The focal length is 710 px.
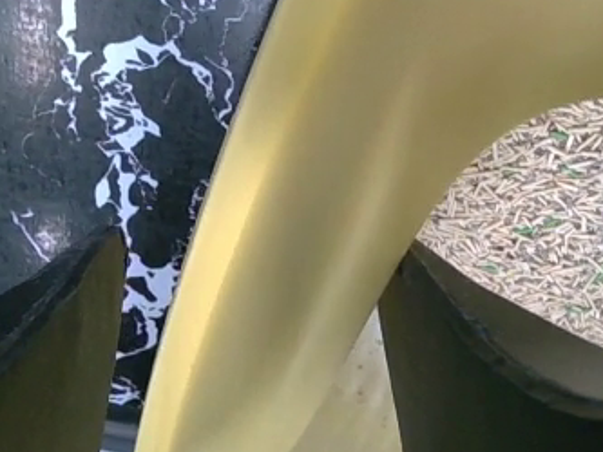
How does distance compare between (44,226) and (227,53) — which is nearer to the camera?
(227,53)

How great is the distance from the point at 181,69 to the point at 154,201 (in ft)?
0.214

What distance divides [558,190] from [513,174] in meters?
0.018

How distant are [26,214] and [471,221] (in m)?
0.193

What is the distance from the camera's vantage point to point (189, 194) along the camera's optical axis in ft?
0.981

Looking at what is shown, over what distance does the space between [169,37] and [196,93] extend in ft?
0.081

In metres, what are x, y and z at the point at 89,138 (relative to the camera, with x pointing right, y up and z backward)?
(-0.087, 0.036, -0.286)

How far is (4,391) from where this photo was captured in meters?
0.078

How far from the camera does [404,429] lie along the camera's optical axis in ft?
0.415

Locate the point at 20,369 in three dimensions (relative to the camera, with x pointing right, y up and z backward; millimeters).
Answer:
(-33, -17, -83)

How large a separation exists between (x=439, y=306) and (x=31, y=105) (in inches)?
8.96

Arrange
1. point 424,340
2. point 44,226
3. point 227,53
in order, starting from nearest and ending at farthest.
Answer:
point 424,340 → point 227,53 → point 44,226

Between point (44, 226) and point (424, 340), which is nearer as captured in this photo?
point (424, 340)

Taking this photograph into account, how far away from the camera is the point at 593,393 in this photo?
6.8 cm

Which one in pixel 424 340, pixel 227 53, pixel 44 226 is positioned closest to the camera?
pixel 424 340

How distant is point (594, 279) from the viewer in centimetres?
29.6

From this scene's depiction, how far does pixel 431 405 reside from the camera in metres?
0.107

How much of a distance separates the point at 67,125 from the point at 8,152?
3.3 cm

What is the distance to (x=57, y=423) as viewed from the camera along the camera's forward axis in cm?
9.9

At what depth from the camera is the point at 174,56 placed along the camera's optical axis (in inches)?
10.27

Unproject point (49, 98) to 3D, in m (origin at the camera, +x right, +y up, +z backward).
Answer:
(-0.101, 0.051, -0.276)

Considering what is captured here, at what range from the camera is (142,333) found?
1.162 ft
